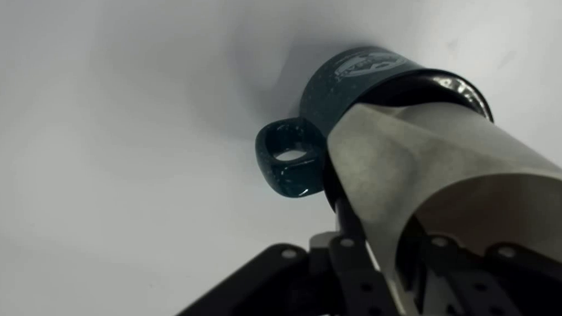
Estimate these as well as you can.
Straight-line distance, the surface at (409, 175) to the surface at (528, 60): 24 cm.
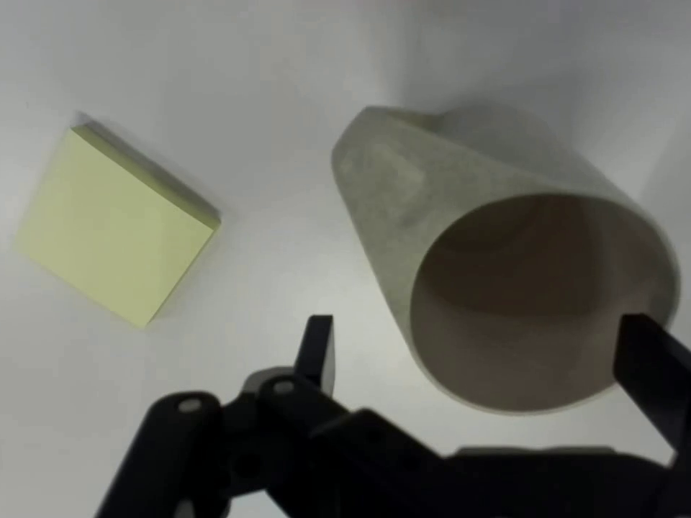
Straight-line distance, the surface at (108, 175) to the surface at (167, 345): 11 cm.
